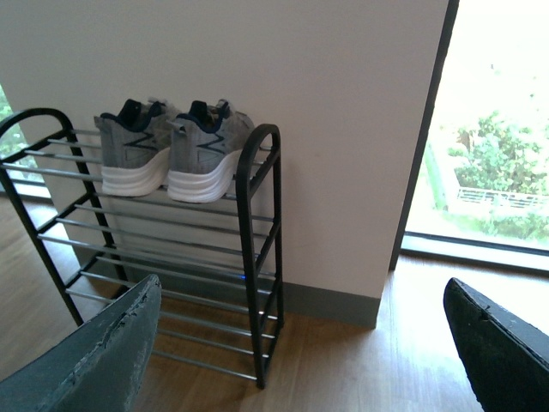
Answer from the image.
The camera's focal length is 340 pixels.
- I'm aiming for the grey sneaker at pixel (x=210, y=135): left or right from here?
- Left
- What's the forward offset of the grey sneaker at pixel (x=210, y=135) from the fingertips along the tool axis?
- ~36.4 cm
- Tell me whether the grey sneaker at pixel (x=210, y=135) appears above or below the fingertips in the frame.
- Above
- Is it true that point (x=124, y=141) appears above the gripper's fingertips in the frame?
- Yes
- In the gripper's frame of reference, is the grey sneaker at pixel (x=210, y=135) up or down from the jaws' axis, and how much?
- 7.1 cm down
